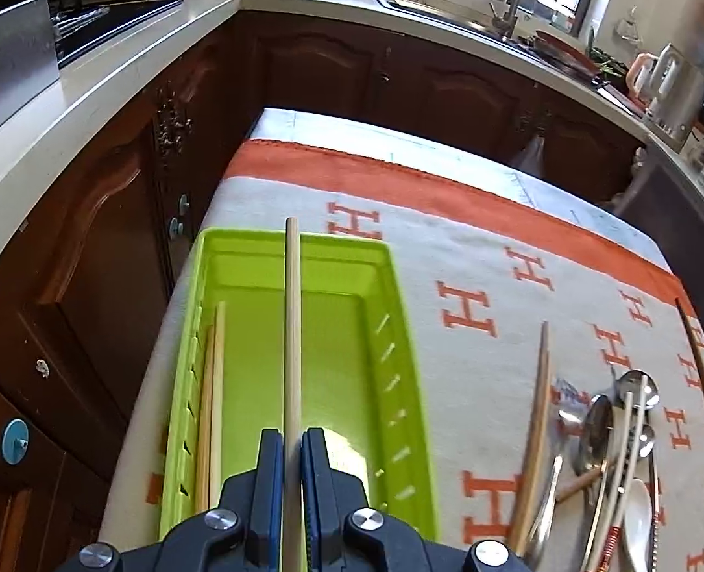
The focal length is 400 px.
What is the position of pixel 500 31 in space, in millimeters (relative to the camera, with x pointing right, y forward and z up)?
(521, 1055, 843)

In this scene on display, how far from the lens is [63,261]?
11.06 inches

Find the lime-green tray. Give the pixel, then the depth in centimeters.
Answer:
(400, 317), 21.9 centimeters

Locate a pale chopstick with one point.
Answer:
(291, 343)

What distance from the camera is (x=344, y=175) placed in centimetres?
37.9

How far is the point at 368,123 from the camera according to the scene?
89.2 centimetres

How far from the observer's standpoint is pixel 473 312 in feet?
0.985

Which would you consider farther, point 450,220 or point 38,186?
point 450,220

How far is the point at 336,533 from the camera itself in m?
0.069

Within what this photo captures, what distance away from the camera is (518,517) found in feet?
0.644

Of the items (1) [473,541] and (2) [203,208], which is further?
(2) [203,208]

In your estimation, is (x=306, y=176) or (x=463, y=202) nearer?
(x=306, y=176)

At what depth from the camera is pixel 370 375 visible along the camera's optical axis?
9.31 inches

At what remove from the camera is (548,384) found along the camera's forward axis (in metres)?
0.270

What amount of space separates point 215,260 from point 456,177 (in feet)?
1.020

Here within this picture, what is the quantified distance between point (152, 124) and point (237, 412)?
1.285ft

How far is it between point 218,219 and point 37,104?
0.608 feet

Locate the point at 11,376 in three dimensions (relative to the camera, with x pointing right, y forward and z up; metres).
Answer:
(-0.241, 0.201, -0.057)

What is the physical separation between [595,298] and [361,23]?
696 mm
